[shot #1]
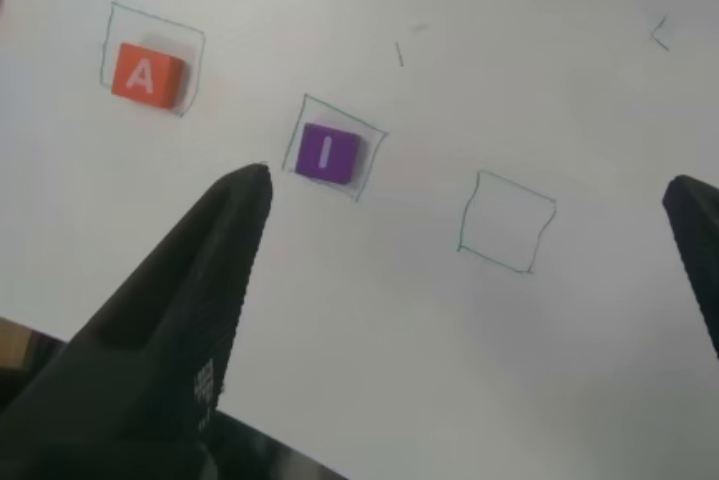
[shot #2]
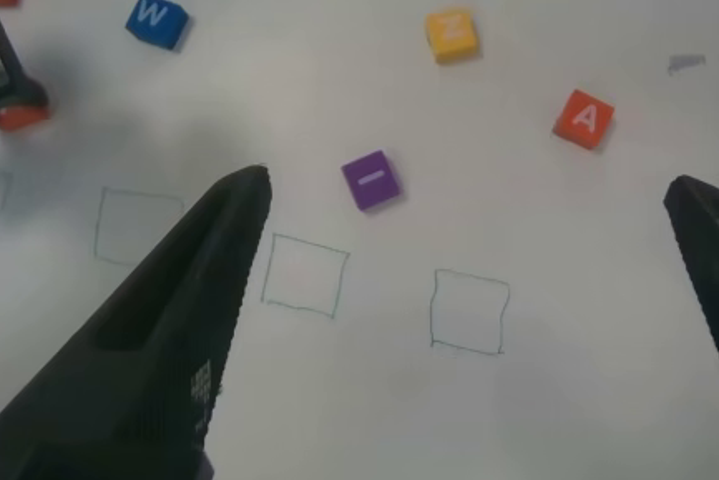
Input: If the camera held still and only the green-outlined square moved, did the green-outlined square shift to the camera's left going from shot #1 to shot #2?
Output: Yes
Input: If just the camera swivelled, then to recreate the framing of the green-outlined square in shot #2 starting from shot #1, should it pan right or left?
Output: Right
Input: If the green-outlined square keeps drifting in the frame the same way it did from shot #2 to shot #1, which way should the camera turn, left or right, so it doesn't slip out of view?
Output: Right
